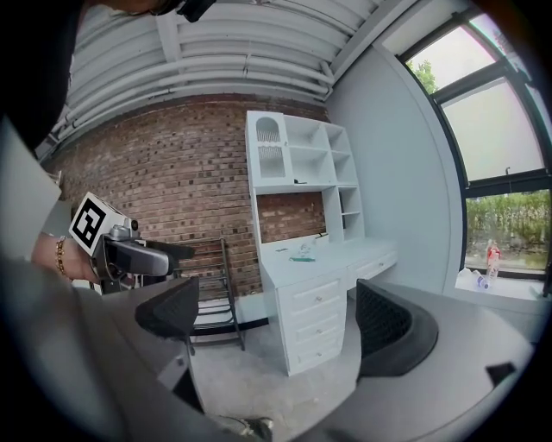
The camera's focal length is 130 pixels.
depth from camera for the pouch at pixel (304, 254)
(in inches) About 33.1 in.
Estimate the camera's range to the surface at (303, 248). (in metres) About 0.880 m.
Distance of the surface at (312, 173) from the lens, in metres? About 1.271 m.
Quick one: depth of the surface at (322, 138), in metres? About 1.094 m.
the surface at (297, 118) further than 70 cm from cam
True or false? True.
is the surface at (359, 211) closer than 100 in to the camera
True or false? True.
